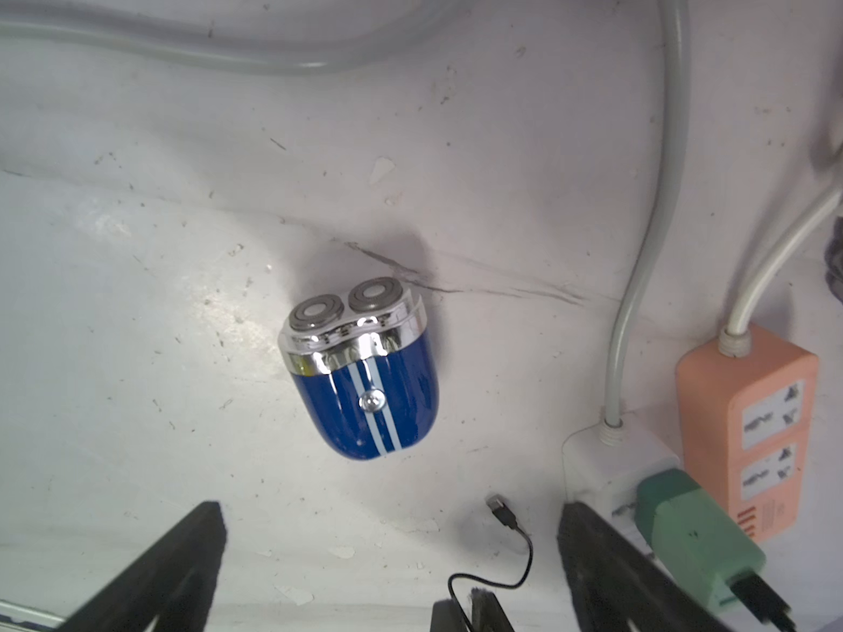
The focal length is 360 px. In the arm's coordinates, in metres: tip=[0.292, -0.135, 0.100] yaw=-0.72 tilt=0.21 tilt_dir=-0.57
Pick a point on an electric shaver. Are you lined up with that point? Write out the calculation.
Electric shaver: at (364, 380)
Spot straight below the gripper: (372, 406)
Gap right in the picture ≈ -0.002 m
Gap up in the picture ≈ 0.011 m
Picture right, in the arm's axes = (cos(yaw), sin(yaw)) = (cos(-0.72), sin(-0.72)) = (0.752, -0.659)
Picture up, in the arm's axes = (-sin(yaw), cos(yaw)) = (0.659, 0.752)
Move = gap right × picture right + gap up × picture up = -0.002 × (0.752, -0.659) + 0.011 × (0.659, 0.752) = (0.006, 0.010) m
Goal = tip + move = (0.292, -0.135) + (0.006, 0.010) = (0.298, -0.125) m
Distance to move = √(0.006² + 0.010²) = 0.012 m
Lined up (within 0.02 m)? 0.012 < 0.02, so yes
